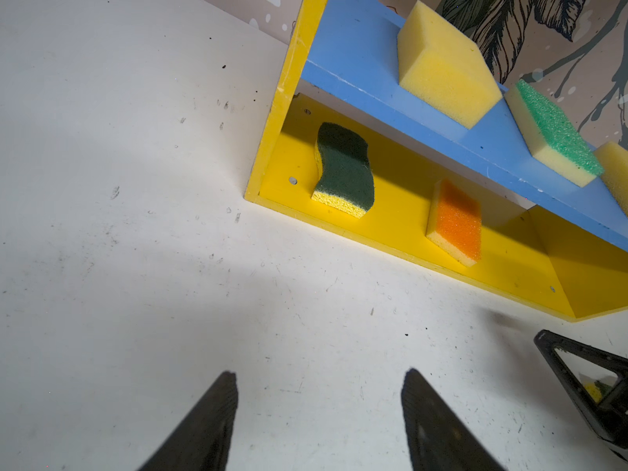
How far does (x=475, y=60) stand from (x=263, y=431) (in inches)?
12.15

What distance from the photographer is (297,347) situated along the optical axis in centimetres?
22.1

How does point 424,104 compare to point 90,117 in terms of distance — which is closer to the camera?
point 424,104

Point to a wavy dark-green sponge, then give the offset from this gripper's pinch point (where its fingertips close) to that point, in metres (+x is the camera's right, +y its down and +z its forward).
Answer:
(344, 169), offset (0.034, -0.119, 0.203)

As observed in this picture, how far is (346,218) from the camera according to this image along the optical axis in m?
0.30

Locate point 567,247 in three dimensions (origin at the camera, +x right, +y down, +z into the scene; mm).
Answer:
(411, 18, 422)

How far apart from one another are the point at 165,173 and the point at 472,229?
0.37 metres

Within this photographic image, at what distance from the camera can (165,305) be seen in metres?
0.20

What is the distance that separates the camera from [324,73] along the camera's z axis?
0.17 m

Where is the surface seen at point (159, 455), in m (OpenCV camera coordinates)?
(-0.035, 0.047, 0.062)

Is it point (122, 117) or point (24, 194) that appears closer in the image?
point (24, 194)

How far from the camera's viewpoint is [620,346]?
422 mm

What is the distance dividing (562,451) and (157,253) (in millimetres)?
437

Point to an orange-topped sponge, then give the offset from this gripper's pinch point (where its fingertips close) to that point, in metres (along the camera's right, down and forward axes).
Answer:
(454, 220), offset (0.187, -0.068, 0.256)

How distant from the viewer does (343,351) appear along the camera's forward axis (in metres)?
0.23

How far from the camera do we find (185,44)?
351mm

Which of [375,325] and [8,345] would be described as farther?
[375,325]

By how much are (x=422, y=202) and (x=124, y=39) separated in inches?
16.42

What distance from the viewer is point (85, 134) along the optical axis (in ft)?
0.78
